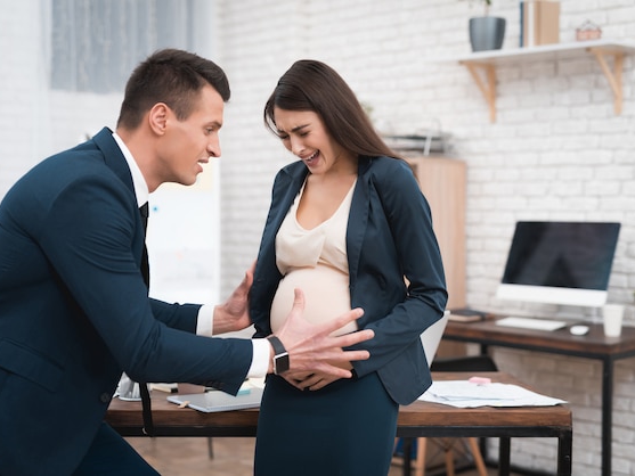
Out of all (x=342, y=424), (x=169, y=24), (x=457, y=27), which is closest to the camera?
(x=342, y=424)

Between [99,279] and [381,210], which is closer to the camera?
[99,279]

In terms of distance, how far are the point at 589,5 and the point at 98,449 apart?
334 centimetres

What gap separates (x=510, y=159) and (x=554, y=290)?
80 cm

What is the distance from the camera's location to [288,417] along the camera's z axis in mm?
2194

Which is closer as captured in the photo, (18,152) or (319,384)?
(319,384)

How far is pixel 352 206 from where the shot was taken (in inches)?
87.0

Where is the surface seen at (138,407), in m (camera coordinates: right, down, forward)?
(-0.45, 0.42, 2.38)

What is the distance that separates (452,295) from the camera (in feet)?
16.1

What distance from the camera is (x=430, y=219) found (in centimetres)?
221

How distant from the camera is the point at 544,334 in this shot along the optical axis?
13.4ft

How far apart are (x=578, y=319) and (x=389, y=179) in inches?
104

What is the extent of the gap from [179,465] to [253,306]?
8.53 feet

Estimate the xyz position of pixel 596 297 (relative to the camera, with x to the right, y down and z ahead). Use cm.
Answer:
(123, 26, 420)

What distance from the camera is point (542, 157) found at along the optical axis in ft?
15.5

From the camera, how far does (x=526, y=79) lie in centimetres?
478

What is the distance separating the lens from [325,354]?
1.99 m

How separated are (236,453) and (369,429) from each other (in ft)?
9.84

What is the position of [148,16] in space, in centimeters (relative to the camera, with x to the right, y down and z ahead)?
(-103, -136, 584)

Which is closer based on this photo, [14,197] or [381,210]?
[14,197]

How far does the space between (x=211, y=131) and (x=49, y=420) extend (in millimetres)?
680

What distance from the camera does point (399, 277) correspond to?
223cm

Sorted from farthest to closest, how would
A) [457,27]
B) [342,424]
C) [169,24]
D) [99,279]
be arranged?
[169,24] > [457,27] > [342,424] > [99,279]
